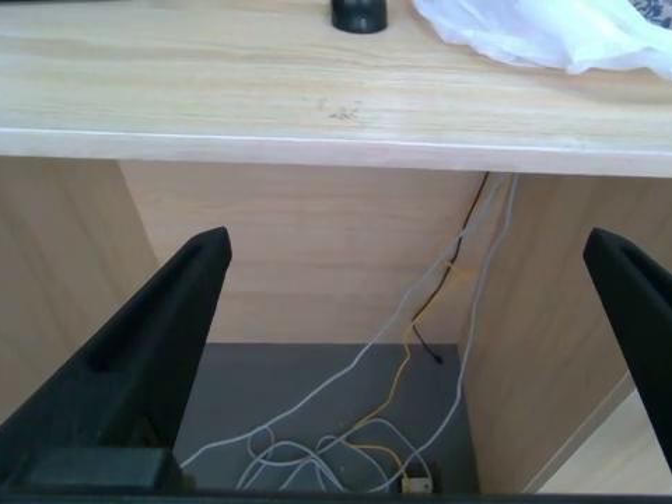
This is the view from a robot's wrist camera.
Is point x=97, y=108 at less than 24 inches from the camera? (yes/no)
yes

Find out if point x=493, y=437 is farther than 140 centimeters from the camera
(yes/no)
no

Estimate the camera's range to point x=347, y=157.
Maybe 0.280 meters.

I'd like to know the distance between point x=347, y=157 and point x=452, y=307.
Close to 0.819 meters.

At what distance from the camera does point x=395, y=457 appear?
Roughly 0.932 meters.

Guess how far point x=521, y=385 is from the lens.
It's roughly 0.739 meters from the lens.

